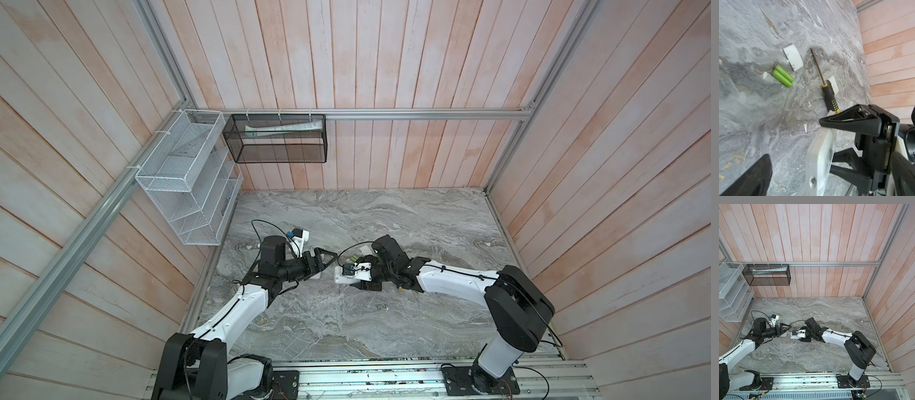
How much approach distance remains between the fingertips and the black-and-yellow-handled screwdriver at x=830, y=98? 234 mm
